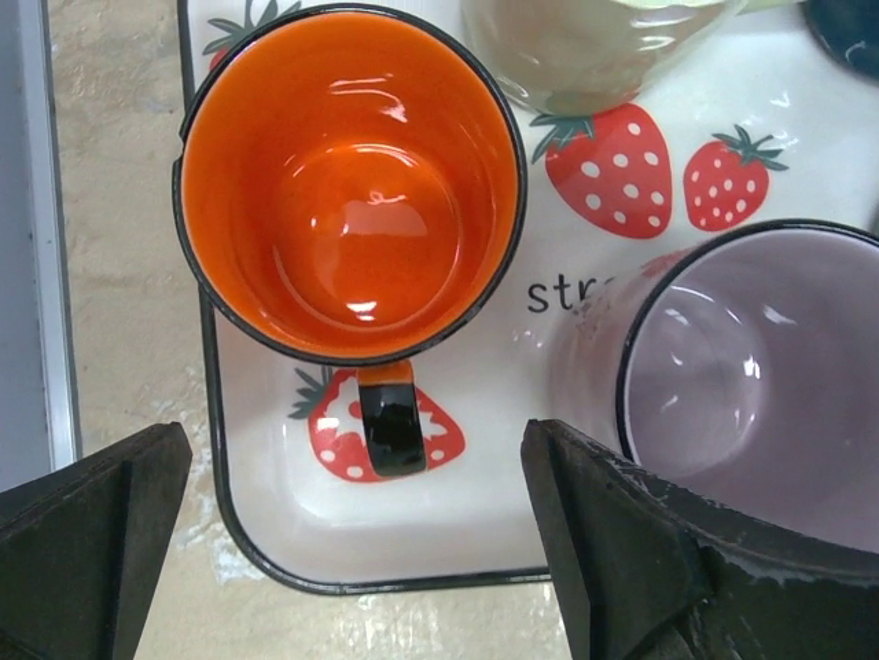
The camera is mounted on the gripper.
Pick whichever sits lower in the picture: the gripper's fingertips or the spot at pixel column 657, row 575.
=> the spot at pixel column 657, row 575
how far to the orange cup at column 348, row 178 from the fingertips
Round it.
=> about 10cm
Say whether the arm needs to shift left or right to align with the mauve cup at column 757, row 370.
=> right
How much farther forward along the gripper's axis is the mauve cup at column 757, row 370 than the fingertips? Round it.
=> about 6cm
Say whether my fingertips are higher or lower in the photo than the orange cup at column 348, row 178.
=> lower
